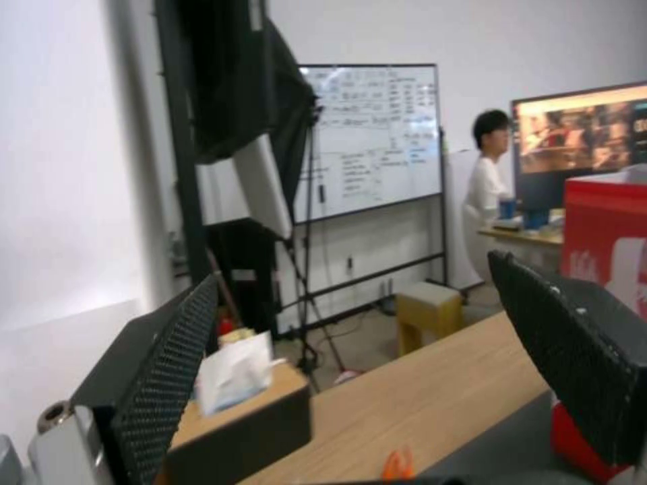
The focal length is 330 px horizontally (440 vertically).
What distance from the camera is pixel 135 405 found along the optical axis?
0.240 feet

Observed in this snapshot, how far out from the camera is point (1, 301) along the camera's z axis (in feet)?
1.705

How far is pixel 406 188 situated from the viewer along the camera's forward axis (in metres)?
2.760
